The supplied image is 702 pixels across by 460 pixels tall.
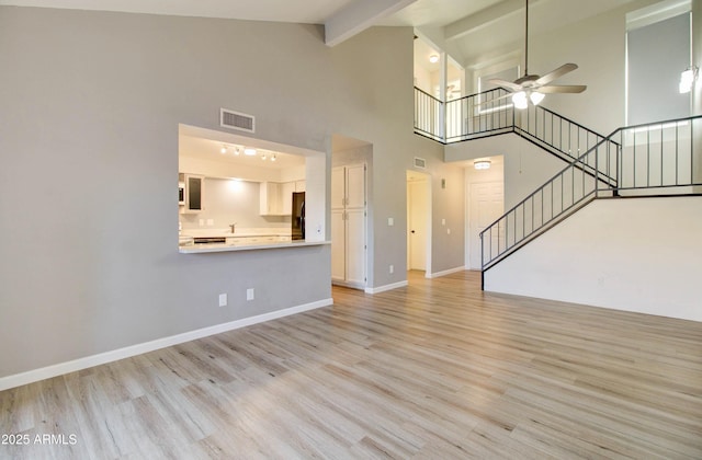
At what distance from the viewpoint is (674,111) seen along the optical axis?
5539 mm

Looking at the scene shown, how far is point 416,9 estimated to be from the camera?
571 centimetres

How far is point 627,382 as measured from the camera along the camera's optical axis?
242 centimetres

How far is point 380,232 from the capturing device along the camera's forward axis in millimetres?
5543

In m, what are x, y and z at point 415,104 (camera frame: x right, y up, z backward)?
(1.36, 2.66, -6.62)

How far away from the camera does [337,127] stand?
471cm

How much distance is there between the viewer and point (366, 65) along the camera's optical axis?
5184mm

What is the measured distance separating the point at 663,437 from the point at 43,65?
4968 millimetres

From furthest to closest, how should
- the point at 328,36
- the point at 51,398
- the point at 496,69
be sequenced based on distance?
the point at 496,69 > the point at 328,36 > the point at 51,398

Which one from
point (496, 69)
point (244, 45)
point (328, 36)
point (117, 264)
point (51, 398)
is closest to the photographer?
point (51, 398)

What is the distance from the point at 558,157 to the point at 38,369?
7606mm

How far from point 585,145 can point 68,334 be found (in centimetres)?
827

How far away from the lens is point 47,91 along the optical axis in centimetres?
251

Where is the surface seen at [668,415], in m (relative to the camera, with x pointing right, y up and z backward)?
(2.03, -1.19, -1.99)

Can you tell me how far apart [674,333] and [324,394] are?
4.04m

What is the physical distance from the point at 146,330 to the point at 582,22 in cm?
901

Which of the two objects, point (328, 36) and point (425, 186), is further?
point (425, 186)

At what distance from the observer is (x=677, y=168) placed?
16.9 ft

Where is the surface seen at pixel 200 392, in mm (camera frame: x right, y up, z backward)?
(-1105, -1194, -2291)

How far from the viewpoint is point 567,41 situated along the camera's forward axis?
6.48 meters

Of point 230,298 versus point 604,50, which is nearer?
point 230,298

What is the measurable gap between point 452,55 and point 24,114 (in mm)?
7856

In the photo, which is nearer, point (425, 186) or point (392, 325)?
point (392, 325)
